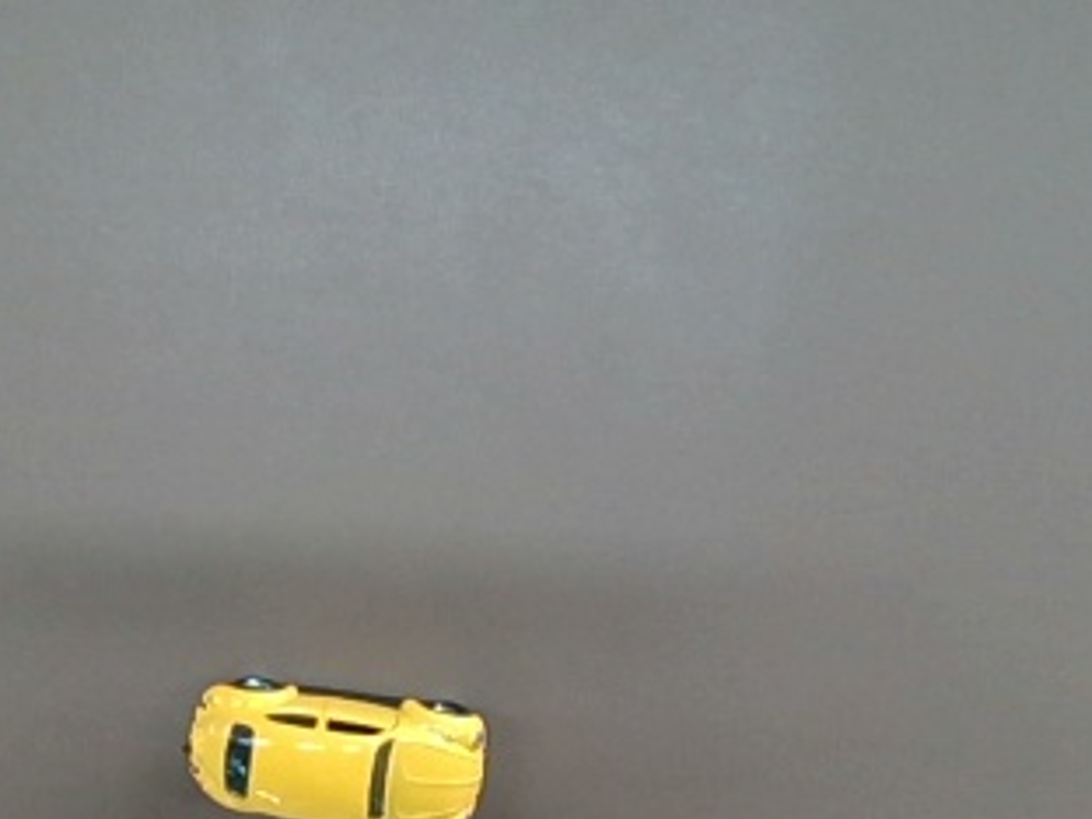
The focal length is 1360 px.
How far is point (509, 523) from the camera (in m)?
0.483
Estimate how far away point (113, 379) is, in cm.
48.0
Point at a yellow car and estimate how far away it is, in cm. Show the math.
Pixel: (292, 754)
Edge pixels: (192, 737), (479, 776)
Span in pixels = sqrt((479 - 192)^2 + (776 - 737)^2) = 290 px
Actual span: about 10.3 cm
Depth = focal length * actual span / span in pixels = 1360 * 10.3 / 290 = 48.3 cm
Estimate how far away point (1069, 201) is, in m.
0.454
